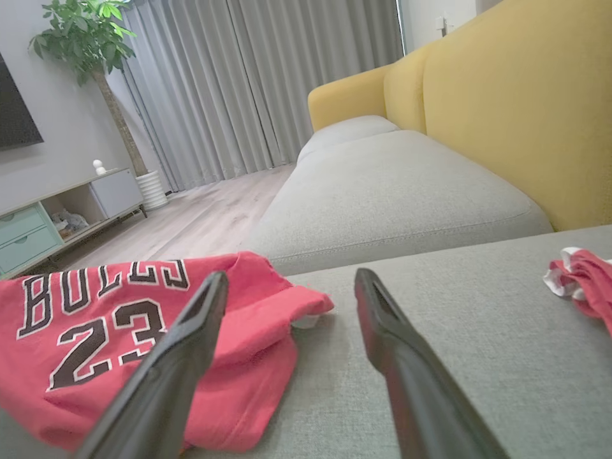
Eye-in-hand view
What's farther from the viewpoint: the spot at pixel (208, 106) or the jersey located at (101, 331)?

the spot at pixel (208, 106)

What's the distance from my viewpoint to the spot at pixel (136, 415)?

0.06 m

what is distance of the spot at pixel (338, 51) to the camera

3.22 m

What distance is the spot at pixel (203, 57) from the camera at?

3.36 m

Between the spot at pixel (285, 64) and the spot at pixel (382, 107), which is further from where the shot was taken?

the spot at pixel (285, 64)

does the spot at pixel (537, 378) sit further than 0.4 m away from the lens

no

